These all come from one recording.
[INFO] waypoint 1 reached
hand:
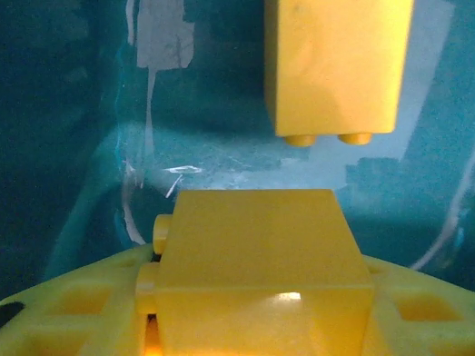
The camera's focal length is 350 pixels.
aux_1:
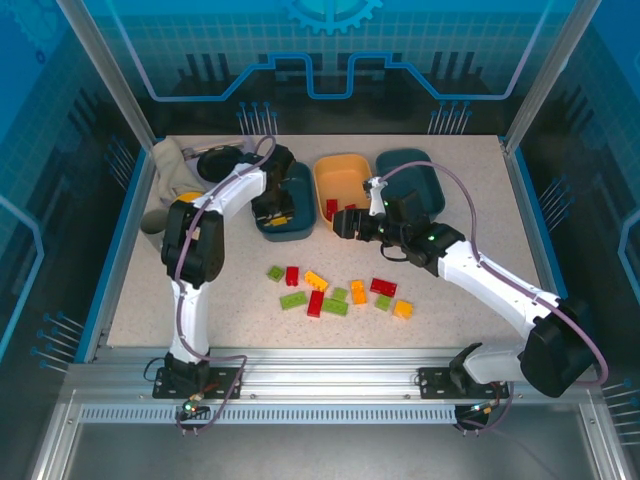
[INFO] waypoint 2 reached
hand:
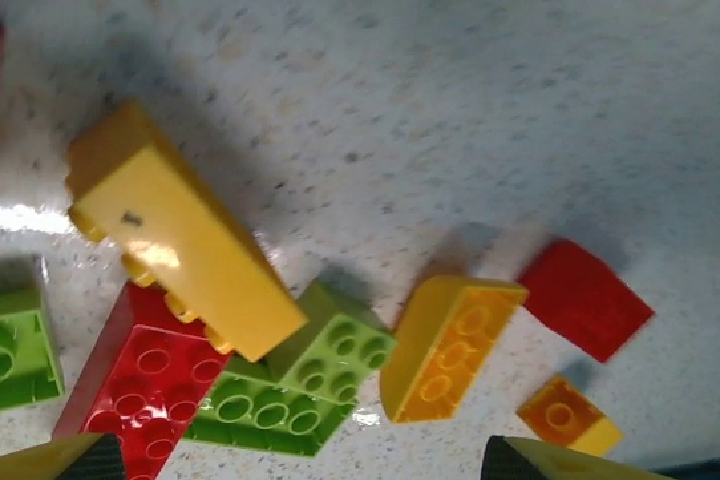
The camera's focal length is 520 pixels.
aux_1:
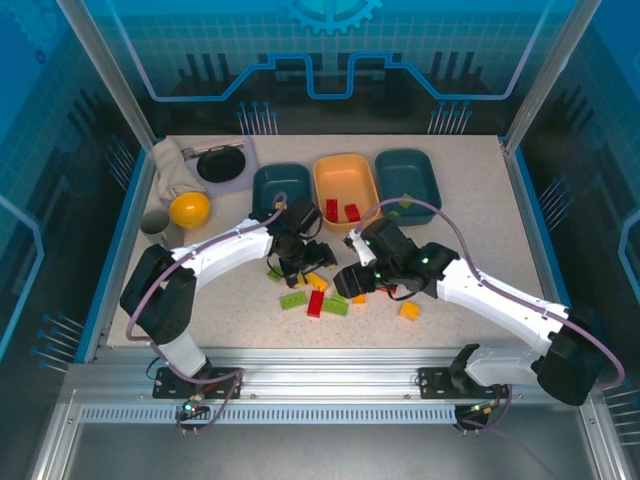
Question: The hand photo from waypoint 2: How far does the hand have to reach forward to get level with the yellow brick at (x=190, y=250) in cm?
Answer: 3.5 centimetres

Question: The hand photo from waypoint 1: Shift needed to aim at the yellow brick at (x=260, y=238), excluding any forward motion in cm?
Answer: 0.2 centimetres right, 2.0 centimetres up

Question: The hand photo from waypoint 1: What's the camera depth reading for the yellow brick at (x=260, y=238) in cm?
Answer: 7.4 centimetres

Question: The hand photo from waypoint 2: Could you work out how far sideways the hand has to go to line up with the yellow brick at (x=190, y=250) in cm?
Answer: 2.5 centimetres left

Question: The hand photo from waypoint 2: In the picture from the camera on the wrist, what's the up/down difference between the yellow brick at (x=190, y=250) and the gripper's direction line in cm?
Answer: 2.5 centimetres up

